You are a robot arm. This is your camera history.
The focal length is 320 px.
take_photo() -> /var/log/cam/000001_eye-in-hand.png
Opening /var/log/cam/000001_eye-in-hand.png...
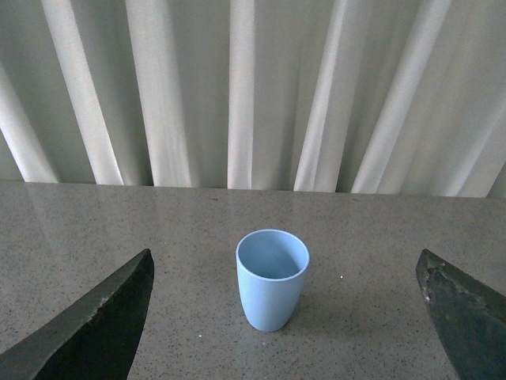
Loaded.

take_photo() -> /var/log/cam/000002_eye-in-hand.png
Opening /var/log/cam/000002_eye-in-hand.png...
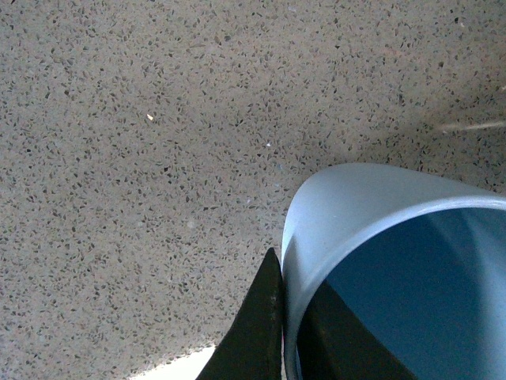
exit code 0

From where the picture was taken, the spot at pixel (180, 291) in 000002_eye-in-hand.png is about 19.2 centimeters away.
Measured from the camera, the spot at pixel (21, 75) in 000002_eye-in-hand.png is 17.9 centimeters away.
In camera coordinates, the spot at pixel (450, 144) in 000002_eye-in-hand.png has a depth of 18.9 centimeters.
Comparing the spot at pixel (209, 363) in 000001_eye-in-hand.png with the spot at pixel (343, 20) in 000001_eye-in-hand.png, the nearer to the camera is the spot at pixel (209, 363) in 000001_eye-in-hand.png.
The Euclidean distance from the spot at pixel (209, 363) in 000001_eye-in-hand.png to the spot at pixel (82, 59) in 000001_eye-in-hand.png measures 48.9 centimeters.
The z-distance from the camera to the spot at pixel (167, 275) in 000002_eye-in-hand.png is 19.1 centimeters.
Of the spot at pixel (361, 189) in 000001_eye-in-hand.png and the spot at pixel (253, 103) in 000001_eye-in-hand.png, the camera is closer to the spot at pixel (253, 103) in 000001_eye-in-hand.png.
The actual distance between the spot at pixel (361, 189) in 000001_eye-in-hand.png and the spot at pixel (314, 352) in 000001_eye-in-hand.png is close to 38.7 centimeters.
